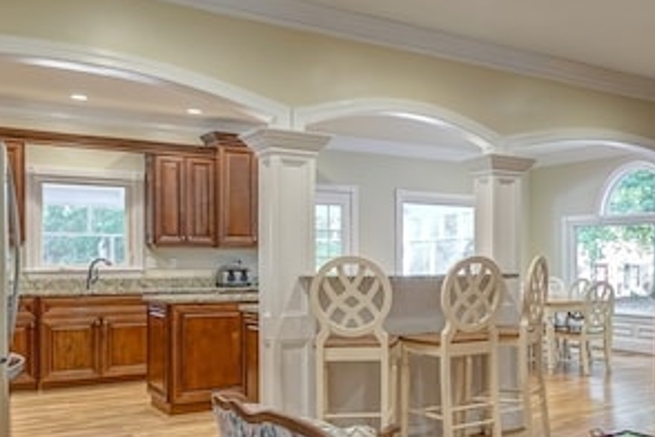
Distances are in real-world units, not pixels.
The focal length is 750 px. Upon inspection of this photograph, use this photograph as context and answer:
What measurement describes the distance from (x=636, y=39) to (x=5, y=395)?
4.51 m

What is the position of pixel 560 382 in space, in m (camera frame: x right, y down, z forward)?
(2.34, 1.65, 7.15)

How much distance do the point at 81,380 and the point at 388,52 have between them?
4734mm

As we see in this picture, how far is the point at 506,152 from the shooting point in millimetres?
5487

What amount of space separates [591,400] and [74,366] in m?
4.98

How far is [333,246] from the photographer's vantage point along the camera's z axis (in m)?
9.70

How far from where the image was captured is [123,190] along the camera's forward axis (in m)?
8.65

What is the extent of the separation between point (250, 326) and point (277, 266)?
48.3 inches

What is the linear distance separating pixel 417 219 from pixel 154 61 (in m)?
6.28

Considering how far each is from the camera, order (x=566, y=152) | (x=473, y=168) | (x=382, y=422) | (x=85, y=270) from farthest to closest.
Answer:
(x=566, y=152), (x=85, y=270), (x=473, y=168), (x=382, y=422)

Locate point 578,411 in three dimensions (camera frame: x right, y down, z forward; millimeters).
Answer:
(2036, 1575, 5742)

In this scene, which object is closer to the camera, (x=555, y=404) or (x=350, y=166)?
(x=555, y=404)

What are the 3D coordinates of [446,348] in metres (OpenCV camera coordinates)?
(0.70, 0.76, 4.27)

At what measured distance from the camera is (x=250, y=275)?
877cm

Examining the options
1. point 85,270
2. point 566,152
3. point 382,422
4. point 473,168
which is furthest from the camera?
point 566,152

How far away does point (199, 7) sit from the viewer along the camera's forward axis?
4.58 meters

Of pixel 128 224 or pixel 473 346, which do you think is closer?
pixel 473 346

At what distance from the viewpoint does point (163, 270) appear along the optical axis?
28.4 feet

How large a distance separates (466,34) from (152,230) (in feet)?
14.5

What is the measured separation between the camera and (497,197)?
5381 mm

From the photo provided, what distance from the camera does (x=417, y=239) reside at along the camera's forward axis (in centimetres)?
1026

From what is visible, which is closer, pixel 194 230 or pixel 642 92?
pixel 642 92

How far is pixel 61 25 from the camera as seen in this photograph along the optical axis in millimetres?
4213
